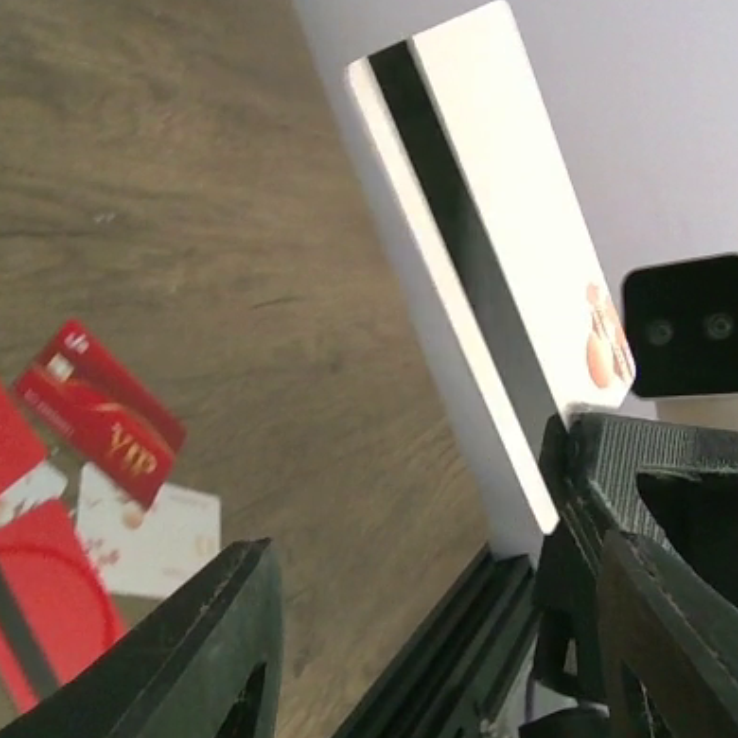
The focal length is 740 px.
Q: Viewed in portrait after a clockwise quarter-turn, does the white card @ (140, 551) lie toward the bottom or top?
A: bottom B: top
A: B
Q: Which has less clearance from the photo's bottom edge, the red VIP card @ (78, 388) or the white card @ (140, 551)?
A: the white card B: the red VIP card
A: A
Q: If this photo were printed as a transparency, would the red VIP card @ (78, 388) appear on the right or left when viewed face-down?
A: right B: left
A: A
